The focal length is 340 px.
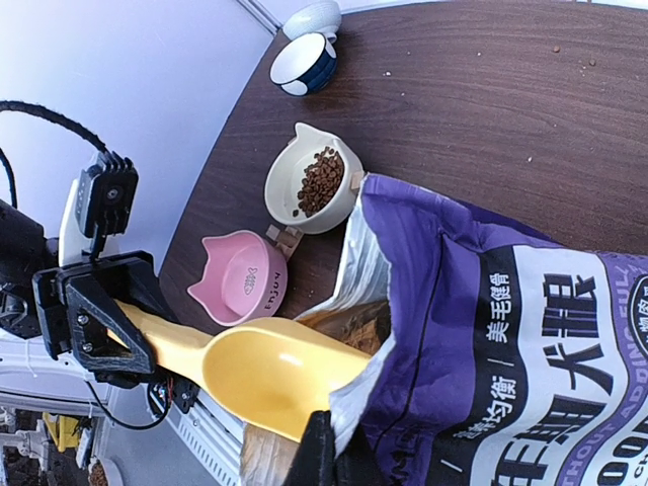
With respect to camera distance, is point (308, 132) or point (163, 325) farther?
point (308, 132)

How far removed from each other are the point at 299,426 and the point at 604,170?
35.4cm

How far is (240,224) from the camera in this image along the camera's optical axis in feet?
1.762

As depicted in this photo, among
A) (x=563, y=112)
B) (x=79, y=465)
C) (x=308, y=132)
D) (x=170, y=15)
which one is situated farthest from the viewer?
(x=79, y=465)

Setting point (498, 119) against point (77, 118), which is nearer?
point (498, 119)

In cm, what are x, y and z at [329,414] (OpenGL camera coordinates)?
(0.0, -4.8, -8.6)

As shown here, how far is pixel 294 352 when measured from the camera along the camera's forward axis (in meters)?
0.148

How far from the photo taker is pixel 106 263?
0.207 meters

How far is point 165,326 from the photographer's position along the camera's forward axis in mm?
181

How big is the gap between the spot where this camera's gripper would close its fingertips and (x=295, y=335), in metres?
0.060

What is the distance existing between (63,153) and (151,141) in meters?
0.186

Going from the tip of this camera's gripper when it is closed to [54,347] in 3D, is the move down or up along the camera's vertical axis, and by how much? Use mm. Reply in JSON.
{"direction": "down", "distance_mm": 21}

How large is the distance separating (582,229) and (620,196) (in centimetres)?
5.5

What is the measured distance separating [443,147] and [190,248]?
46.5cm

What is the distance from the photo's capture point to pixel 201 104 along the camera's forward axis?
2.224 ft

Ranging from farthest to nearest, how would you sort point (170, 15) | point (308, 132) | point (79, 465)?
point (79, 465) → point (170, 15) → point (308, 132)

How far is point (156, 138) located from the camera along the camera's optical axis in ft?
2.039

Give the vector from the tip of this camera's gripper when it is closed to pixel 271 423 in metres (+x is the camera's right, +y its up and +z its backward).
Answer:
(-0.030, -0.038, -0.063)

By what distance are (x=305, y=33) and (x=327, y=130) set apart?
0.198m

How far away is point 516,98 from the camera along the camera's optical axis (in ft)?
1.118

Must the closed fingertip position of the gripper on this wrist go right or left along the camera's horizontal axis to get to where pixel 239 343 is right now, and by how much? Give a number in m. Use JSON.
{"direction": "left", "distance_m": 0.044}

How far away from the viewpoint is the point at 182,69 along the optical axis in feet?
2.034

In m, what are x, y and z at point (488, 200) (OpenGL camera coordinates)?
(0.167, 0.042, -0.331)

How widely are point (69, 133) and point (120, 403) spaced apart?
1.865 feet

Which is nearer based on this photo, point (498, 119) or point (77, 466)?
point (498, 119)

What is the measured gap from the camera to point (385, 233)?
0.410ft

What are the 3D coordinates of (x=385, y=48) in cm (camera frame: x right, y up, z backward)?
(9.0, 30.9, -48.7)
